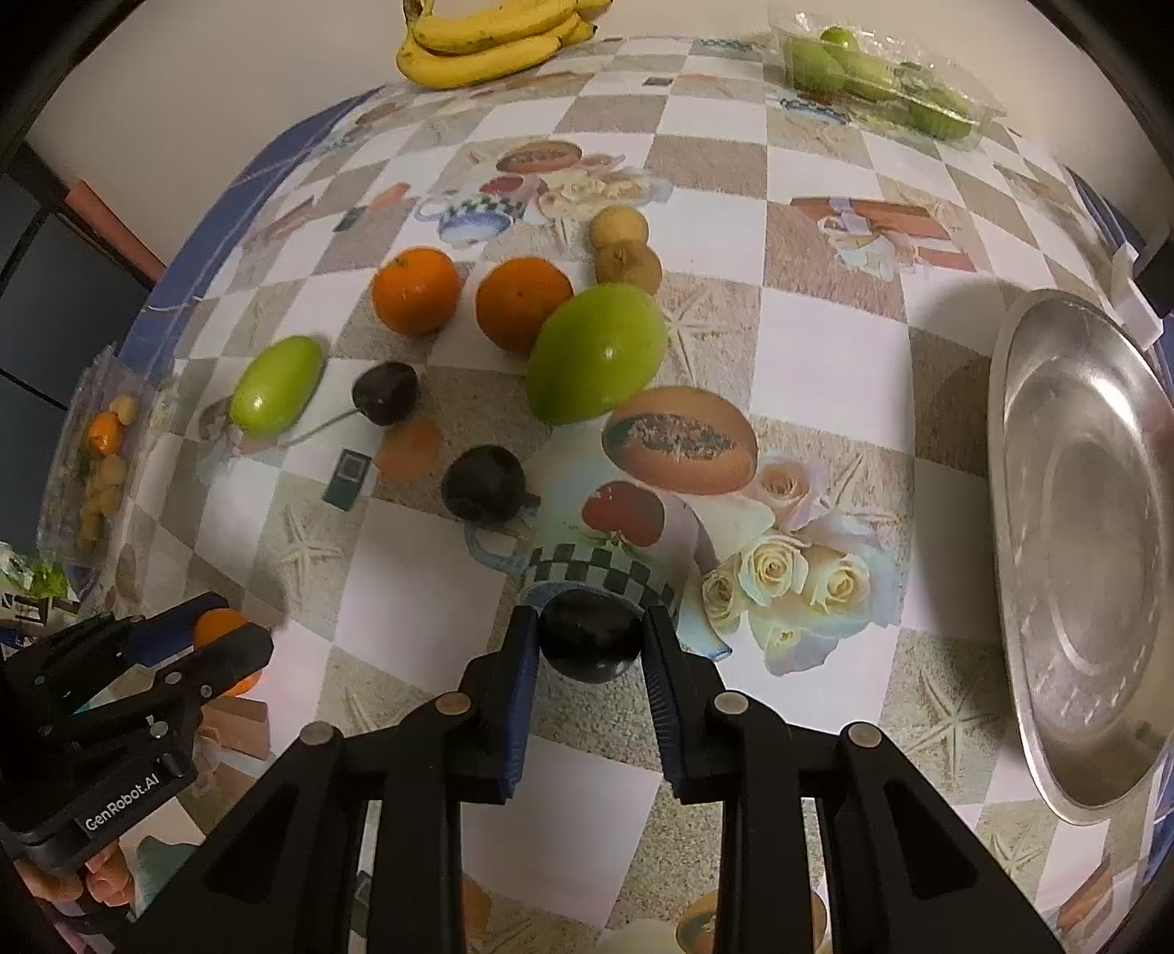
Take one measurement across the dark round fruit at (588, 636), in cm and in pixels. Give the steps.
True size ≈ 2.4 cm
Edges: (576, 679), (601, 593)
Apparent size = √((601 − 576)² + (679 − 593)²) = 90 px
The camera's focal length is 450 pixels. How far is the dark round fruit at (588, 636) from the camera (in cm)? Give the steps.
Distance from the camera = focal length × true size / apparent size = 450 × 2.4 / 90 = 12.0 cm
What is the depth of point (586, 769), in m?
0.13
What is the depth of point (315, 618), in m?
0.16
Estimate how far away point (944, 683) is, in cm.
11.0
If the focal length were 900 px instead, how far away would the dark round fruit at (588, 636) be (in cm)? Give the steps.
Distance from the camera = focal length × true size / apparent size = 900 × 2.4 / 90 = 24.0 cm
